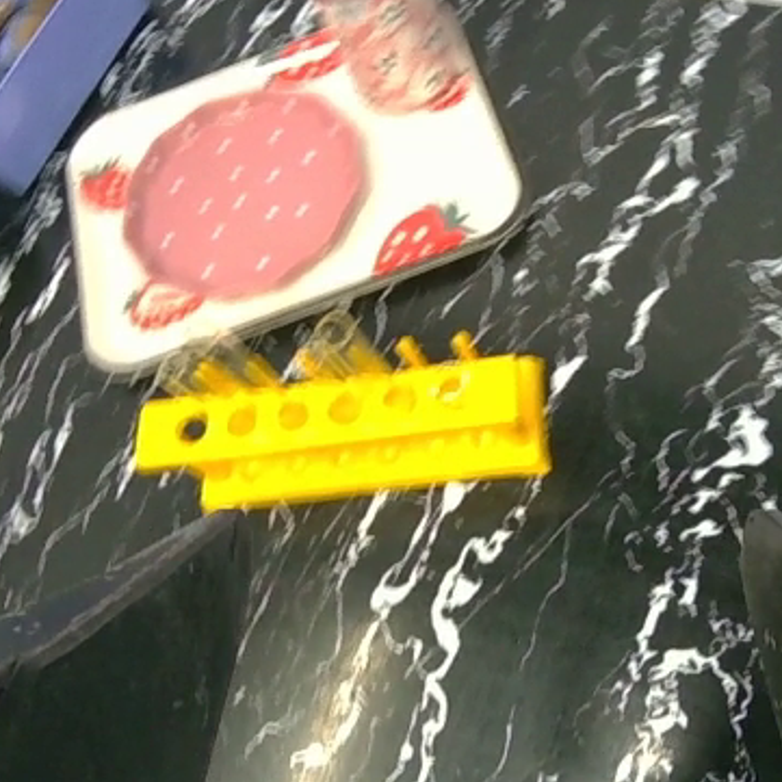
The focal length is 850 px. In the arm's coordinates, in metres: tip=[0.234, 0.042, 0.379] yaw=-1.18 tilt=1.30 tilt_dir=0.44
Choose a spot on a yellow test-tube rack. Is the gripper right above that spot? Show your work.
Yellow test-tube rack: pixel (362, 427)
Where the gripper would land: (619, 711)
Gap right in the picture ≈ -0.128 m
Gap up in the picture ≈ 0.147 m
Picture right, in the arm's axes = (cos(yaw), sin(yaw)) = (cos(-1.18), sin(-1.18)) = (0.381, -0.925)
Picture up, in the arm's axes = (-sin(yaw), cos(yaw)) = (0.925, 0.381)
Move = gap right × picture right + gap up × picture up = -0.128 × (0.381, -0.925) + 0.147 × (0.925, 0.381) = (0.087, 0.174) m
New position = tip + move = (0.234, 0.042) + (0.087, 0.174) = (0.321, 0.216) m
Length of the move = √(0.087² + 0.174²) = 0.195 m
Lined up (within 0.02 m)? 0.195 ≥ 0.02, so no
